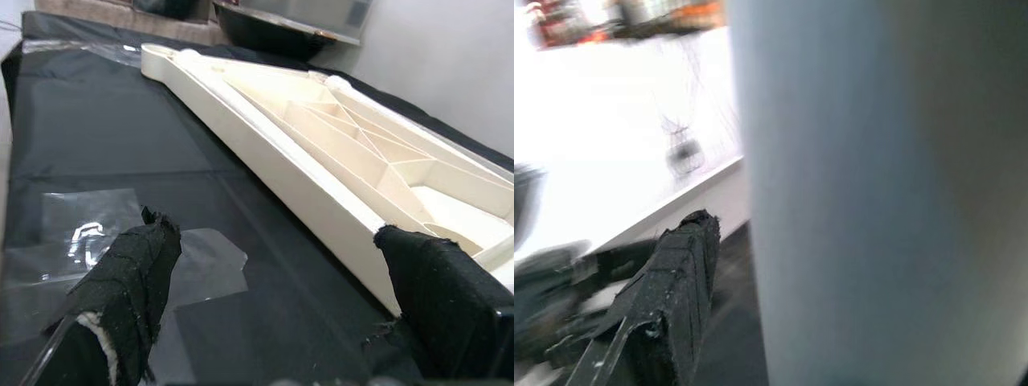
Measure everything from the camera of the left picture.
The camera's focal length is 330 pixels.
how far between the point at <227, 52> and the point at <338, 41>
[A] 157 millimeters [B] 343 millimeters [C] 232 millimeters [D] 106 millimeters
B
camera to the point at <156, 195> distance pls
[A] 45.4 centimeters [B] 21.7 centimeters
B
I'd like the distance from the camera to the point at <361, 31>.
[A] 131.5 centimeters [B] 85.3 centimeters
B
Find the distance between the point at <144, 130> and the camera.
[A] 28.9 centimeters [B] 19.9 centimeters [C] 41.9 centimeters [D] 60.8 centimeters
A
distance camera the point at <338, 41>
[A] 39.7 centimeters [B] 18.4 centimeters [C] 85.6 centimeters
C
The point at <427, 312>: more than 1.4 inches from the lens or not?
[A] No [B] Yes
B
